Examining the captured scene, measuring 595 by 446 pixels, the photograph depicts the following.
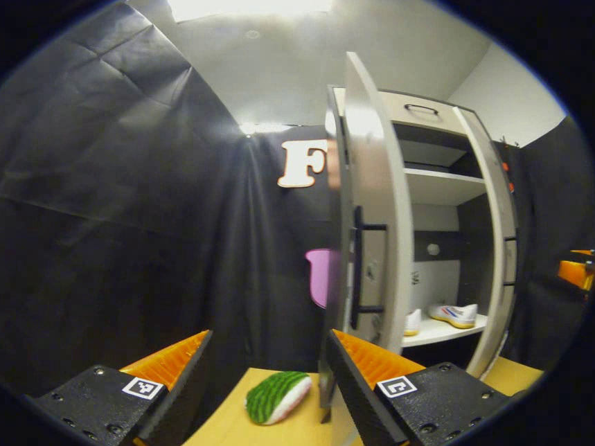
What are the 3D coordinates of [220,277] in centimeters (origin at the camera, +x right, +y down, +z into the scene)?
(-31.1, 25.2, 83.7)

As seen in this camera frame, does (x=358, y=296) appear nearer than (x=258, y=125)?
Yes

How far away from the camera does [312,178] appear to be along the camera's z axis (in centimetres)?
112.6

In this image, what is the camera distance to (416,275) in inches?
26.86

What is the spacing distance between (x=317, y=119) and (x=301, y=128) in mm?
133

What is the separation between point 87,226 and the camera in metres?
0.265

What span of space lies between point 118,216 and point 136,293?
0.206m

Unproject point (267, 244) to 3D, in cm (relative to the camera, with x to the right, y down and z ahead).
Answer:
(-14.5, 11.5, 104.4)

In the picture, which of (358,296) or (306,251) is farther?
(306,251)

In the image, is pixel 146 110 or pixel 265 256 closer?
pixel 146 110

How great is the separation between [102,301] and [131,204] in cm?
24.9

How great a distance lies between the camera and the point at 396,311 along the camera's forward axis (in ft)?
0.584

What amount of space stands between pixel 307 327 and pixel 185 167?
3.067ft

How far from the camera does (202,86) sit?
0.682m

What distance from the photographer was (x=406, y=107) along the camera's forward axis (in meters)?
0.539

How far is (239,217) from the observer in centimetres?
102.4

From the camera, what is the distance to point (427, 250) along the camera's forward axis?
69.6 centimetres
